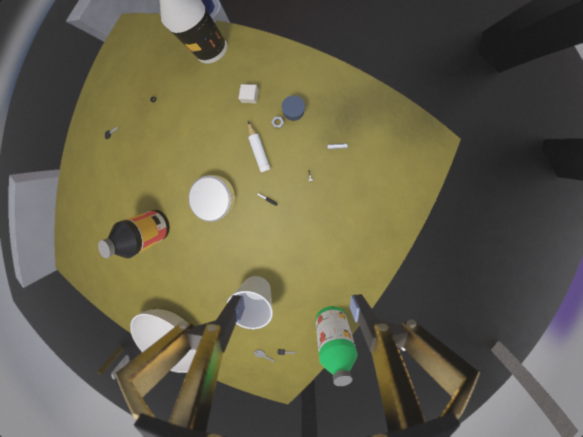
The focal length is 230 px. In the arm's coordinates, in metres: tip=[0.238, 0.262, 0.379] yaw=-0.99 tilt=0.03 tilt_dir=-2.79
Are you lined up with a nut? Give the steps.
Nut: pixel (277, 118)
Going straight down, the gripper lands at: (297, 211)
Offset right in the image: about -0.033 m
Offset up in the image: about 0.172 m
Image right, in the arm's axes = (cos(yaw), sin(yaw)) = (cos(-0.99), sin(-0.99)) = (0.549, -0.836)
Image up, in the arm's axes = (-sin(yaw), cos(yaw)) = (0.836, 0.549)
Move = offset right * image right + offset up * image up = -0.033 * (0.549, -0.836) + 0.172 * (0.836, 0.549) = (0.126, 0.122) m
New position = tip + move = (0.238, 0.262) + (0.126, 0.122) = (0.364, 0.384) m
Length of the move = sqrt(0.126^2 + 0.122^2) = 0.175 m
Lined up (within 0.02 m)? 0.175 >= 0.02, so no
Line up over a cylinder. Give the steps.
Cylinder: pixel (293, 107)
Going straight down, the gripper lands at: (297, 211)
Offset right in the image: about -0.003 m
Offset up in the image: about 0.186 m
Image right, in the arm's axes = (cos(yaw), sin(yaw)) = (cos(-0.99), sin(-0.99)) = (0.549, -0.836)
Image up, in the arm's axes = (-sin(yaw), cos(yaw)) = (0.836, 0.549)
Move = offset right * image right + offset up * image up = -0.003 * (0.549, -0.836) + 0.186 * (0.836, 0.549) = (0.154, 0.105) m
New position = tip + move = (0.238, 0.262) + (0.154, 0.105) = (0.392, 0.367) m
Length of the move = sqrt(0.154^2 + 0.105^2) = 0.186 m
Already lined up (within 0.02 m)? 0.186 >= 0.02, so no
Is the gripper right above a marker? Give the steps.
Marker: pixel (258, 149)
Going straight down, the gripper lands at: (297, 211)
Offset right in the image: about -0.067 m
Offset up in the image: about 0.116 m
Image right, in the arm's axes = (cos(yaw), sin(yaw)) = (cos(-0.99), sin(-0.99)) = (0.549, -0.836)
Image up, in the arm's axes = (-sin(yaw), cos(yaw)) = (0.836, 0.549)
Move = offset right * image right + offset up * image up = -0.067 * (0.549, -0.836) + 0.116 * (0.836, 0.549) = (0.060, 0.120) m
New position = tip + move = (0.238, 0.262) + (0.060, 0.120) = (0.298, 0.382) m
Length of the move = sqrt(0.060^2 + 0.120^2) = 0.134 m
Lined up (within 0.02 m)? 0.134 >= 0.02, so no
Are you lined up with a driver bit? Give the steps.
Driver bit: pixel (336, 146)
Going straight down, the gripper lands at: (297, 211)
Offset right in the image: about 0.072 m
Offset up in the image: about 0.122 m
Image right, in the arm's axes = (cos(yaw), sin(yaw)) = (cos(-0.99), sin(-0.99)) = (0.549, -0.836)
Image up, in the arm's axes = (-sin(yaw), cos(yaw)) = (0.836, 0.549)
Move = offset right * image right + offset up * image up = 0.072 * (0.549, -0.836) + 0.122 * (0.836, 0.549) = (0.142, 0.007) m
New position = tip + move = (0.238, 0.262) + (0.142, 0.007) = (0.380, 0.269) m
Length of the move = sqrt(0.142^2 + 0.007^2) = 0.142 m
Lined up (within 0.02 m)? 0.142 >= 0.02, so no
